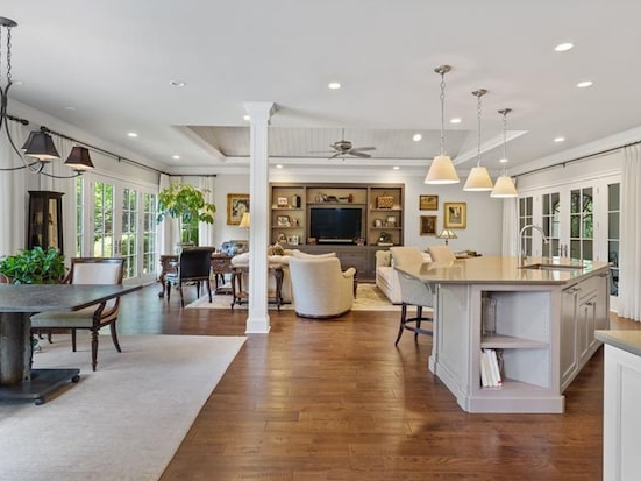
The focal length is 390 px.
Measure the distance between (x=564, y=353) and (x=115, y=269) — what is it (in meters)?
4.07

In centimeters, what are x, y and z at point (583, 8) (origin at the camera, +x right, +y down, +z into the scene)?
(169, -149, 249)

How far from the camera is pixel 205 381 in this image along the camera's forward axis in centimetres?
314

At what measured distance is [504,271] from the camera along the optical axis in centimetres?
310

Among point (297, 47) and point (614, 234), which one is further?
point (614, 234)

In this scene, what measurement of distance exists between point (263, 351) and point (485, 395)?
213 centimetres

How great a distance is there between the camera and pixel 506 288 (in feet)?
8.69

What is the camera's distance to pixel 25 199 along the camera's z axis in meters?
4.60

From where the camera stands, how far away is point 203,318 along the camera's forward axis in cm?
531

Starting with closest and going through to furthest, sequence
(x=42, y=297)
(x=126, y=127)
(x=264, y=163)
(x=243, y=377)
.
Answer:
1. (x=42, y=297)
2. (x=243, y=377)
3. (x=264, y=163)
4. (x=126, y=127)

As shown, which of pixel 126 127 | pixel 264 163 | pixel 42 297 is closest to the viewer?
pixel 42 297

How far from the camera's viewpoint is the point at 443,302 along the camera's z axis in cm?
329

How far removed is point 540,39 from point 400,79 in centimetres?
121

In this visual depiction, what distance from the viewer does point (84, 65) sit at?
347 cm

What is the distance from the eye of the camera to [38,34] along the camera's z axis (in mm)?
2881

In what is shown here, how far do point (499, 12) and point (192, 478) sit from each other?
329cm

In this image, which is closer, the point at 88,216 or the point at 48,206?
the point at 48,206

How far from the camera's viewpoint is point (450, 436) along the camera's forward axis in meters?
2.36

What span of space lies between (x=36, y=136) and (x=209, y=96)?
183 cm

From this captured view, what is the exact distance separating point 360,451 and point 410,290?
2.13 metres

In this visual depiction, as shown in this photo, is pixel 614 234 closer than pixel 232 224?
Yes

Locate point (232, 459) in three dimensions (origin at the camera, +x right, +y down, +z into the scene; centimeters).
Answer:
(-48, 118, 211)

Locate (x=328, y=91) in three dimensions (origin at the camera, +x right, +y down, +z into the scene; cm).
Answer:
(8, -156, 406)
